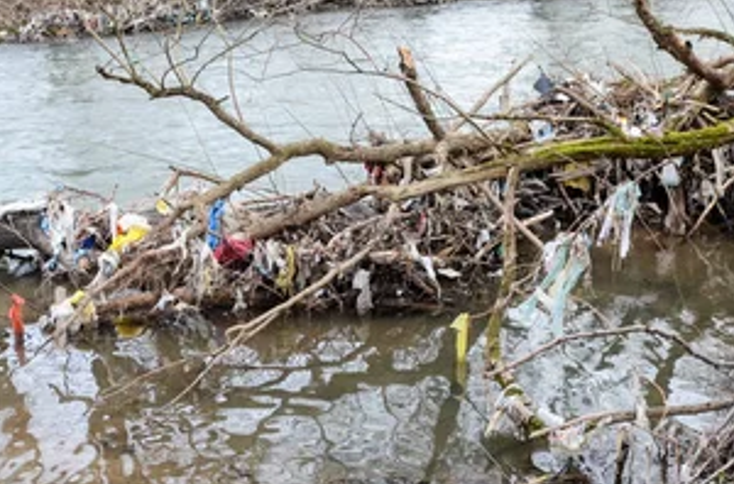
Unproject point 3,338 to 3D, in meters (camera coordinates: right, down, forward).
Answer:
(-1.96, 0.52, 6.63)

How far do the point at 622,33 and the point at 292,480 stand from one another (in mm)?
11794

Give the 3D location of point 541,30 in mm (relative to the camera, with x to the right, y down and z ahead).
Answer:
(2495, -3019, 16839)

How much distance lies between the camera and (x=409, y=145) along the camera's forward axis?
5769 mm

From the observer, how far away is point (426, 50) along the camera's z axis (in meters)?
15.5

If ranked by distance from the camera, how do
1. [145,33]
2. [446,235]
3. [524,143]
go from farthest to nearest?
1. [145,33]
2. [446,235]
3. [524,143]

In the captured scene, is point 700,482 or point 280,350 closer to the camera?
point 700,482

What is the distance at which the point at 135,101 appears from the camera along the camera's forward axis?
13.1 m

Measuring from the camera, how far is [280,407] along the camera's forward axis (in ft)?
18.6

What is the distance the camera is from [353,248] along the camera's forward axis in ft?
22.4

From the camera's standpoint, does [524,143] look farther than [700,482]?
Yes

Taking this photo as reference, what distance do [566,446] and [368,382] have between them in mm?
1643

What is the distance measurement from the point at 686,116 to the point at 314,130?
203 inches

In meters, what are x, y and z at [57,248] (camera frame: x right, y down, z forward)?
(-1.83, 0.03, 7.24)

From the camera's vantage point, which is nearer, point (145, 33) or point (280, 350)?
point (280, 350)

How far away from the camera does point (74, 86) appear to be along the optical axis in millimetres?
14062

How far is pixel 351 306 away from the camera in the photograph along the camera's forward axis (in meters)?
6.89

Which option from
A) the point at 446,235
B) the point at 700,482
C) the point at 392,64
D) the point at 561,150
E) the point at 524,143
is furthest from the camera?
the point at 392,64

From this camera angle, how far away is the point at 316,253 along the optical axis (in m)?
6.75

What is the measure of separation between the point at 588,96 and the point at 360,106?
15.6ft

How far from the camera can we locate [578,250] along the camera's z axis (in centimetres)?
516

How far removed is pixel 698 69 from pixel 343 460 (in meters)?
2.69

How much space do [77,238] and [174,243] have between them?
43.9 inches
